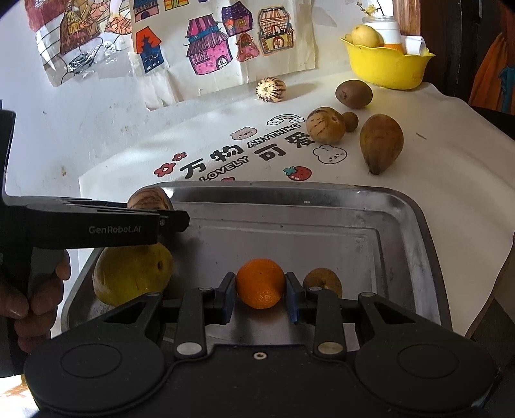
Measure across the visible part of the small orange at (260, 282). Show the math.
Real size ≈ 3.1 cm
Edges: (260, 258), (260, 309)
Size in the image = 309 - 258 = 51 px
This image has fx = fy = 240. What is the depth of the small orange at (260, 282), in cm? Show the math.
Distance = focal length * real size / size in the image = 240 * 3.1 / 51 = 14.6 cm
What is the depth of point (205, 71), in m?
0.36
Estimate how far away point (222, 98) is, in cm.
40.9
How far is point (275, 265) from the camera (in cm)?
14.2
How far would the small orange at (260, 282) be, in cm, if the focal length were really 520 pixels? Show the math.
Distance = focal length * real size / size in the image = 520 * 3.1 / 51 = 31.6 cm
